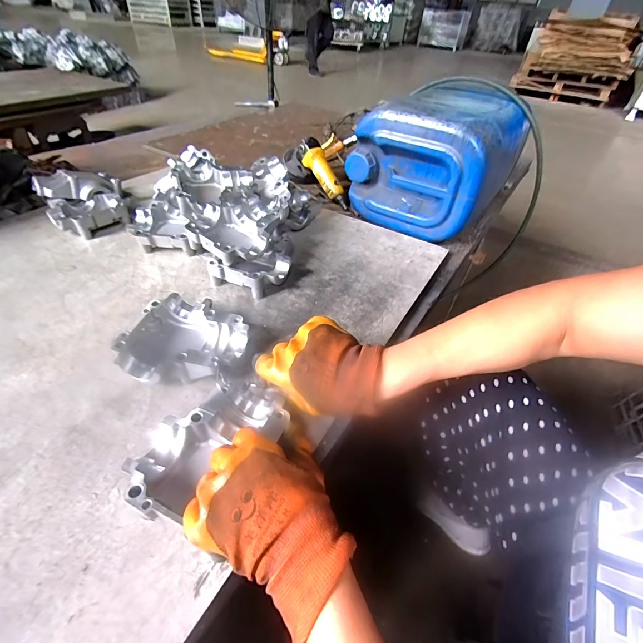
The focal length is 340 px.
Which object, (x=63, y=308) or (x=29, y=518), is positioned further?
(x=63, y=308)

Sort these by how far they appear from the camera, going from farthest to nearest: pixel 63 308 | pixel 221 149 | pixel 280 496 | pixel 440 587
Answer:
pixel 221 149
pixel 440 587
pixel 63 308
pixel 280 496

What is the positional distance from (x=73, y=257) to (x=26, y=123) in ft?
5.13

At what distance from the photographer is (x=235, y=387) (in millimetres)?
377

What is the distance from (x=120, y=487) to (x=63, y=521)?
5.0 cm

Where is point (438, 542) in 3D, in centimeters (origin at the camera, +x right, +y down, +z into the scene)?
(24.1, 45.5, 69.5)

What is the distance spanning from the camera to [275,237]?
0.70 meters

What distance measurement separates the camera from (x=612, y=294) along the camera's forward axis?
0.878 feet

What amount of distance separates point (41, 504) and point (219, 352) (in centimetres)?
22.0

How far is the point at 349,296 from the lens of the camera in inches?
22.50

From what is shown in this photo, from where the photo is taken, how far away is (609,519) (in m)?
0.20

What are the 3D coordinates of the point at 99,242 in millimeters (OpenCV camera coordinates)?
(-430, -154, 654)

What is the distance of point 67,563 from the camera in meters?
0.29

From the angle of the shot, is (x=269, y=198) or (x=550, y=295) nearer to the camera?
(x=550, y=295)

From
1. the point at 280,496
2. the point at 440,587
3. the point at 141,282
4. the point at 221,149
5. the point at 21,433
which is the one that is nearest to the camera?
the point at 280,496

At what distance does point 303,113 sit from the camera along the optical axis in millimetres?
1408

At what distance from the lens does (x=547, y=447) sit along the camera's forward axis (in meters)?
0.41

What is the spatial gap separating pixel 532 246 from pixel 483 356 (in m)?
1.56

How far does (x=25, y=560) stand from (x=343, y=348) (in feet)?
1.09

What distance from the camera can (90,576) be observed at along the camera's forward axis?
0.28 meters

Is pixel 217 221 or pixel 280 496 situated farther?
pixel 217 221

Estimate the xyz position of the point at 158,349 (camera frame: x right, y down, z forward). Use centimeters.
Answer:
(-21.4, 3.7, 44.2)

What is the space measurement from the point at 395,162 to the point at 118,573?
76.5cm
